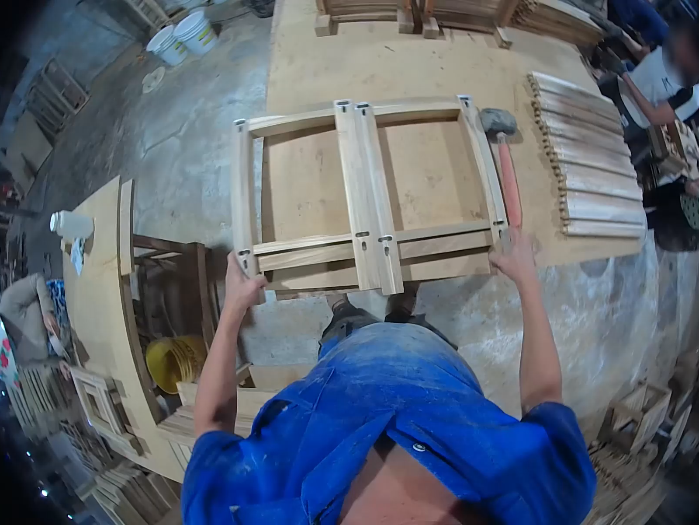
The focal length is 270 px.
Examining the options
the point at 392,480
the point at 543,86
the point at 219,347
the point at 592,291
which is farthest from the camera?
the point at 592,291

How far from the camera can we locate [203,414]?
0.358 metres

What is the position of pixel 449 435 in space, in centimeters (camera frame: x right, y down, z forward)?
(9.2, 16.8, 20.7)

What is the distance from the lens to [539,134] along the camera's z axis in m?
0.552

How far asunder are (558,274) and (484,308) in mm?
567

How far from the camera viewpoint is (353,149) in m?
0.564

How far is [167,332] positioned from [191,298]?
0.327 meters

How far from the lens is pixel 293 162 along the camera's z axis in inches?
24.55

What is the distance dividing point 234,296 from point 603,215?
0.955 m

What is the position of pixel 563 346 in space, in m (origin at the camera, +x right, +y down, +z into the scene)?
(1.354, 0.559, 1.256)

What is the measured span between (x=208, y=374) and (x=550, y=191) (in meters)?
0.893

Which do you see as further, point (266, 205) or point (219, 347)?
point (266, 205)

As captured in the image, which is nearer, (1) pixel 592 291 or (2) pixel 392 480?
(2) pixel 392 480

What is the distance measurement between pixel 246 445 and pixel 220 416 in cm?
18.6

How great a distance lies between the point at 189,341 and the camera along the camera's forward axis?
1.389 m

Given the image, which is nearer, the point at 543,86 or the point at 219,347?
the point at 219,347

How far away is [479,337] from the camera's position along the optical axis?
1.324 metres

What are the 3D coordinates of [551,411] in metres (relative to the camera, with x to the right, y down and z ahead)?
(0.296, 0.228, 0.270)

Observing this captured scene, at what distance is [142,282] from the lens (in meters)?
1.432

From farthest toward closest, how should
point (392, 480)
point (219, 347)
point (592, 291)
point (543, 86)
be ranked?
1. point (592, 291)
2. point (543, 86)
3. point (219, 347)
4. point (392, 480)

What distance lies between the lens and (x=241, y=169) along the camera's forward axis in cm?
55.8

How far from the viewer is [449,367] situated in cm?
34.4

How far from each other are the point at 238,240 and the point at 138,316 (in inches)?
56.68
